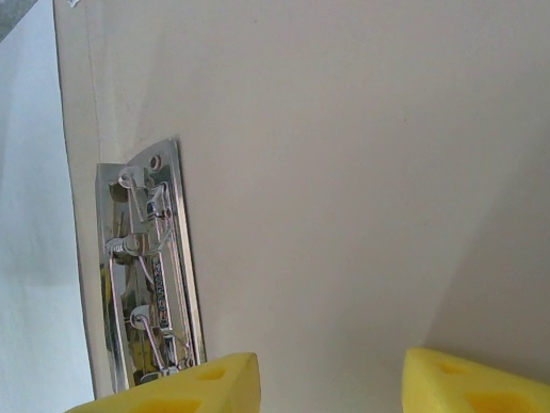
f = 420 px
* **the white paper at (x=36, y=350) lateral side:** left
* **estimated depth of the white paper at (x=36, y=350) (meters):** 0.195
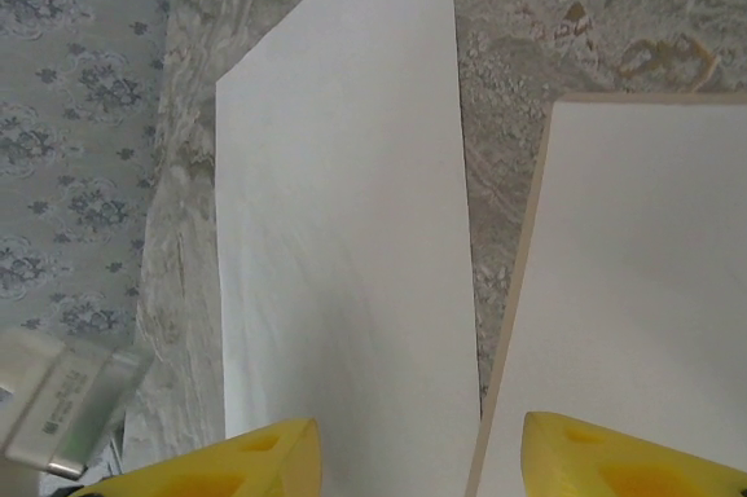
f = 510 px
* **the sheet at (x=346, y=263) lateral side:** left
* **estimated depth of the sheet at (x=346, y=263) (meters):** 0.208
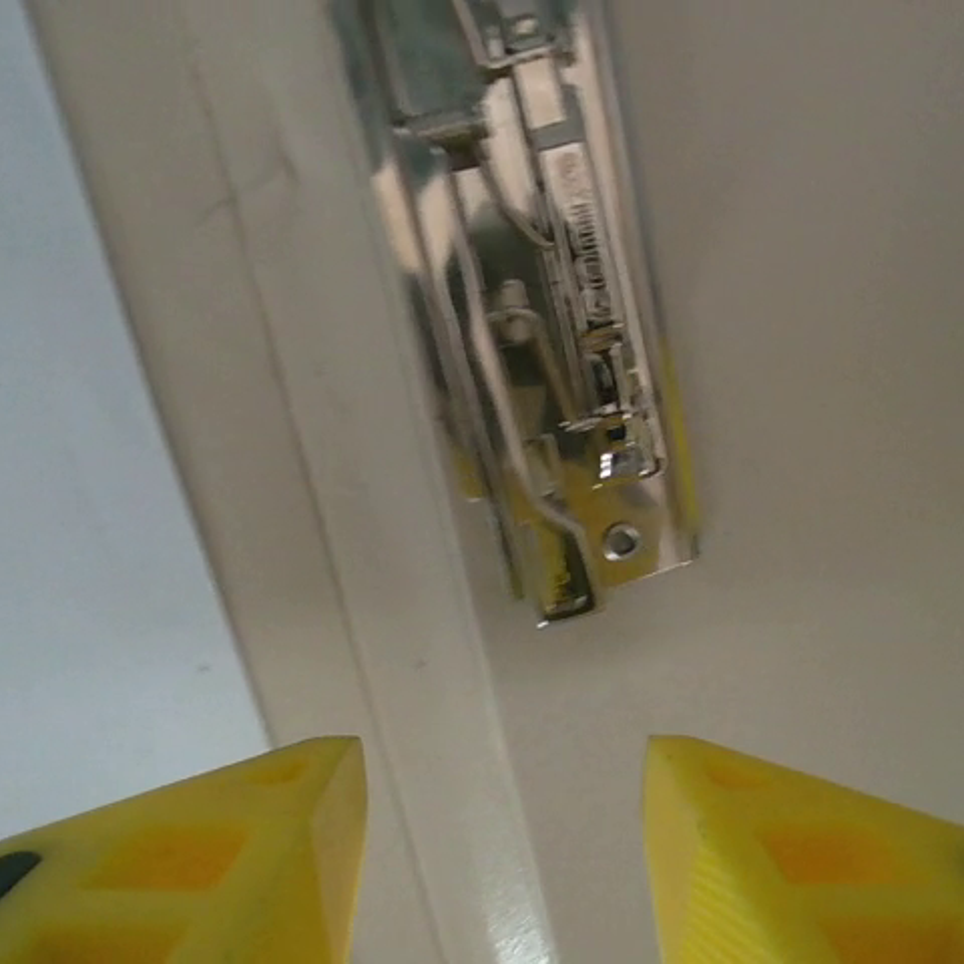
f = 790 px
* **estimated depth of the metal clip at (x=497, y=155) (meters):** 0.107
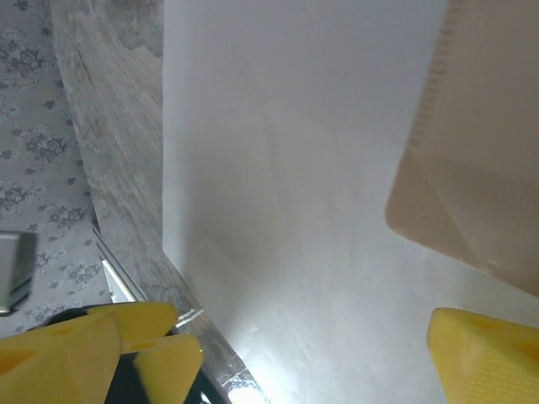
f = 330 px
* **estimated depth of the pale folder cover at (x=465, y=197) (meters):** 0.089
